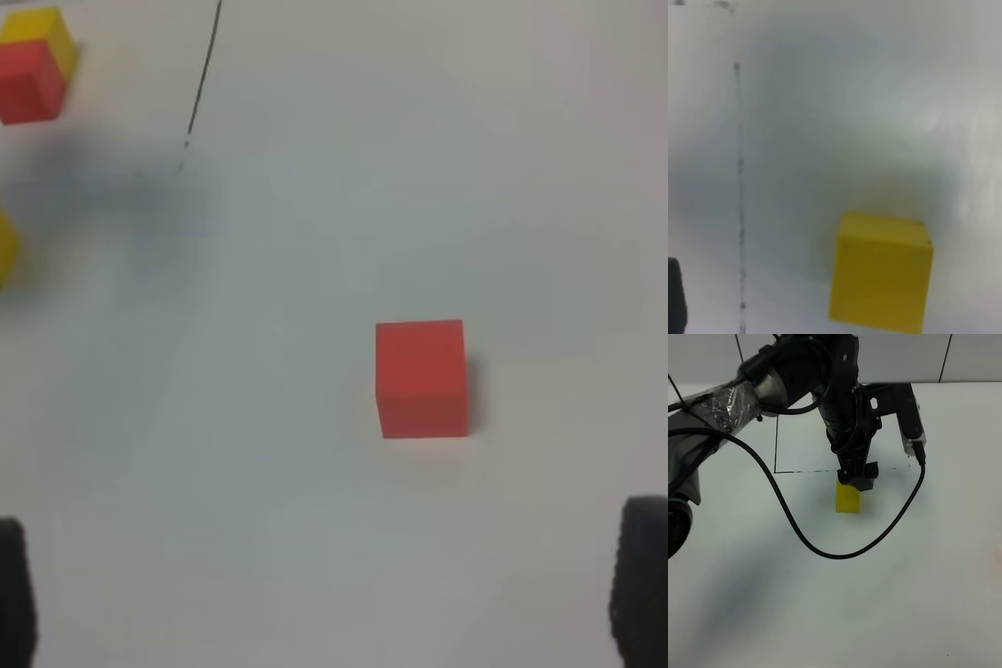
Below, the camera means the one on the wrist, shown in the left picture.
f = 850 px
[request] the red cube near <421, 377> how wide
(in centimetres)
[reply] 4cm, roughly.
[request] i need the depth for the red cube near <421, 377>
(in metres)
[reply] About 0.37m.
